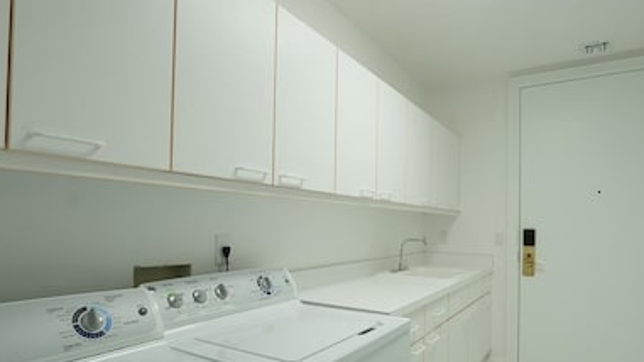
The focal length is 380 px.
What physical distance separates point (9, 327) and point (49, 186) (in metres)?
0.41

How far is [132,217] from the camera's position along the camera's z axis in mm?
1280

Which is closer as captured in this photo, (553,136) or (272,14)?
(272,14)

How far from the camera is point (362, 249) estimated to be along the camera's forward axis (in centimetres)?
245

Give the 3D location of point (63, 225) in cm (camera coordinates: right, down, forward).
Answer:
(-74, 14, 112)

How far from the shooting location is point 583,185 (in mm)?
2672

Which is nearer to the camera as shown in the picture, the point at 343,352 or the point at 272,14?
the point at 343,352

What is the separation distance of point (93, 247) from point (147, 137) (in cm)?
45

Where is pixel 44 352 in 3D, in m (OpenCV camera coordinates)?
(-0.63, 0.40, 0.86)

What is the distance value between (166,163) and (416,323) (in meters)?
1.24

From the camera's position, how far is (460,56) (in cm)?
283

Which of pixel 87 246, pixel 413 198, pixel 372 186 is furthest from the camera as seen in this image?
pixel 413 198

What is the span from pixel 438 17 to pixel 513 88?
111 cm

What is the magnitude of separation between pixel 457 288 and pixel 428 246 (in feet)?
3.72

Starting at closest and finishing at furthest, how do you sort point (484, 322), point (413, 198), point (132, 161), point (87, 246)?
1. point (132, 161)
2. point (87, 246)
3. point (413, 198)
4. point (484, 322)

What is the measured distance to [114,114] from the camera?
917 mm

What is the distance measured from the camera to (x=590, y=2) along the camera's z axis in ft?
6.86

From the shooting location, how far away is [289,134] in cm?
140

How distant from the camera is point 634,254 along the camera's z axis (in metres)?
2.46

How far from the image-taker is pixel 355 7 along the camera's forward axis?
7.57 feet

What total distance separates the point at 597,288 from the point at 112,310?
9.92 ft

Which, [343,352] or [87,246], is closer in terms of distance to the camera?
[343,352]

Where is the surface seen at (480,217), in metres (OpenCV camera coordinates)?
(1.36, 0.33, 3.07)
